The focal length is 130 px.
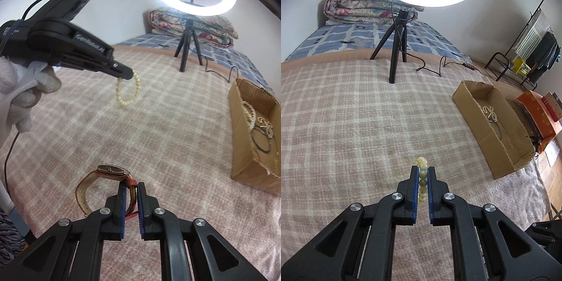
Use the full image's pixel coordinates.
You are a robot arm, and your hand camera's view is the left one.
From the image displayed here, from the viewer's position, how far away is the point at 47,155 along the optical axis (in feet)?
0.68

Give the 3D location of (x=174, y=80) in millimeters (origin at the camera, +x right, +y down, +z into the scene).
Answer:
(96, -166, 331)

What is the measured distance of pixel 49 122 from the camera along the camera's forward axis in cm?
25.7

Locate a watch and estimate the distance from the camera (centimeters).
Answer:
(110,170), 12.0 centimeters

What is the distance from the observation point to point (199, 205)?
15.4 centimetres

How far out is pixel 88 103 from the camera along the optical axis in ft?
0.92

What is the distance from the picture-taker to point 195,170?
0.18 meters

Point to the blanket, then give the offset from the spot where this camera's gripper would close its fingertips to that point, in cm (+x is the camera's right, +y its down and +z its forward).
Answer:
(106, 134), offset (-5.0, -5.7, 10.2)

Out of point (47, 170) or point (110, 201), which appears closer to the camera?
point (110, 201)

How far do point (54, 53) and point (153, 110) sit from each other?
0.20 m

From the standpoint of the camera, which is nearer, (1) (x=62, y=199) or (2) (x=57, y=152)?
(1) (x=62, y=199)

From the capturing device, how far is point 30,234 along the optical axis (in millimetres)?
119

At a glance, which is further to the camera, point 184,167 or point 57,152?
point 57,152

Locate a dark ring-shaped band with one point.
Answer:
(260,142)

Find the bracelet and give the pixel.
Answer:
(128, 92)

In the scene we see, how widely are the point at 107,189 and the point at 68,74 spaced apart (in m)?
0.45

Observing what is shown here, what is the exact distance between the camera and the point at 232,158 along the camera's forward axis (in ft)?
0.63

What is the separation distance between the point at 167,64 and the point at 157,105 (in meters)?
0.25

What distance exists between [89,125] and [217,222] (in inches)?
10.80

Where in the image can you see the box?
[261, 172]

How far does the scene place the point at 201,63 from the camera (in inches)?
16.20

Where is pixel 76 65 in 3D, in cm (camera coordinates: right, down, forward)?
(-7.8, -9.7, 13.5)
